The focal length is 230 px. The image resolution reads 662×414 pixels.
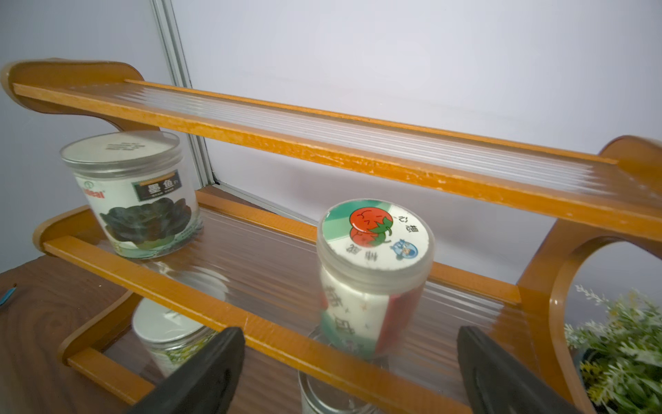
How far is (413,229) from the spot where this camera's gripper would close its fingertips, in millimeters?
91

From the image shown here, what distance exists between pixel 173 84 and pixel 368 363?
2.350 feet

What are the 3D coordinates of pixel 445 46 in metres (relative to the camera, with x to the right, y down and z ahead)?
(0.141, -0.205, 0.314)

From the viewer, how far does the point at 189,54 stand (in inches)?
21.29

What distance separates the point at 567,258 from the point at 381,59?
0.326 meters

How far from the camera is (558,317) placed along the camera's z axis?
0.188 meters

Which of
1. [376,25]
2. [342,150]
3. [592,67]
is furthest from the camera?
[376,25]

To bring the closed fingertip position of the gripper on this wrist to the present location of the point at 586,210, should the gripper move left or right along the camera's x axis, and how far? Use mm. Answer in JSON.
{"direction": "right", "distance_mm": 98}

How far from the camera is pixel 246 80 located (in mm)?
493

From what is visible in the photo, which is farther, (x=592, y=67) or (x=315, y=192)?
(x=315, y=192)

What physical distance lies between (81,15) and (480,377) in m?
0.751

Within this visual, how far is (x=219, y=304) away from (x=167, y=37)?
63.1 centimetres

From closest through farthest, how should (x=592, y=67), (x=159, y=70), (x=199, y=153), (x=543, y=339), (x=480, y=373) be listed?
(x=480, y=373)
(x=543, y=339)
(x=592, y=67)
(x=159, y=70)
(x=199, y=153)

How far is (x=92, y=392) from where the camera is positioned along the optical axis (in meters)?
0.274

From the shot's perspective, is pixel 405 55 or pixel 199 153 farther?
pixel 199 153

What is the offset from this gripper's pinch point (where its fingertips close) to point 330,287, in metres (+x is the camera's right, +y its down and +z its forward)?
(-0.008, -0.002, 0.058)

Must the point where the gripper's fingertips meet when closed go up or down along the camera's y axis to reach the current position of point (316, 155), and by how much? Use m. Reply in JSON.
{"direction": "up", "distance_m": 0.078}

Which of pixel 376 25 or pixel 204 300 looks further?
pixel 376 25

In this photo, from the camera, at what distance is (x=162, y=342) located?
0.215 meters

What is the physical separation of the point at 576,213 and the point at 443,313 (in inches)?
5.79

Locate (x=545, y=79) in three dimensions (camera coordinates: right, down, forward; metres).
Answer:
(0.248, -0.147, 0.282)

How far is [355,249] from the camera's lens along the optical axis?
143 millimetres

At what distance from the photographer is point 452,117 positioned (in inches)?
13.53

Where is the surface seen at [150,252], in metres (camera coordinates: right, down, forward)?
(-0.195, 0.041, 0.235)

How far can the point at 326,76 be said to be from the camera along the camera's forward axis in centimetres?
40.7

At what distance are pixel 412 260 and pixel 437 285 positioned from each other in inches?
4.62

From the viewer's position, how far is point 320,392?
6.94 inches
